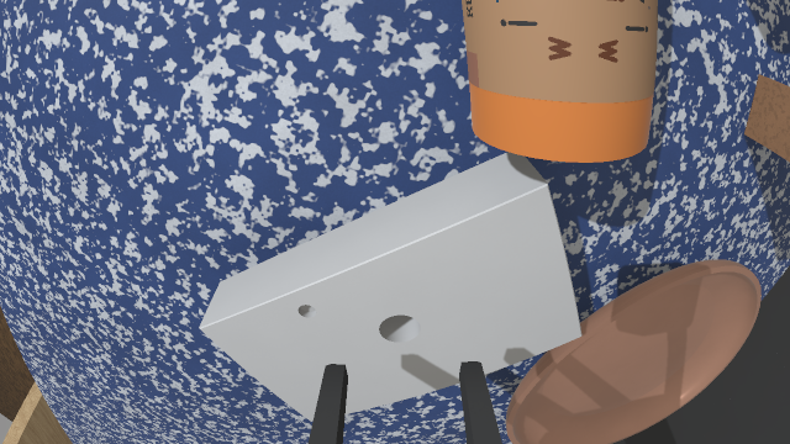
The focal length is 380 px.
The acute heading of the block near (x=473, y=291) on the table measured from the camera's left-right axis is 26 deg.
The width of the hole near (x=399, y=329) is 1.6cm.
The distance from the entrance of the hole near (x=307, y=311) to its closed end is 0.3cm.
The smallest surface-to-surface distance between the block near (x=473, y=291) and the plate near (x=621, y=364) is 1.1cm.
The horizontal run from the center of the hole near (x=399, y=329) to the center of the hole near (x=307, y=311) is 3.7cm.
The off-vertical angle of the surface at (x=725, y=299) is 70 deg.
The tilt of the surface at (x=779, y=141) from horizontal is 90 deg.
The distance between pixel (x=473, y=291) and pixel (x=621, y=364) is 17.2cm.
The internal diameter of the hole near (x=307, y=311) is 0.7cm.
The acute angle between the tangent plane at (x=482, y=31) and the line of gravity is 20 deg.
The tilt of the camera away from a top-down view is 32 deg.
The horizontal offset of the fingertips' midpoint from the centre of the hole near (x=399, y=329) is 0.6cm.
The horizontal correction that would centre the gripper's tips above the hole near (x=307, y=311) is 3.6cm.
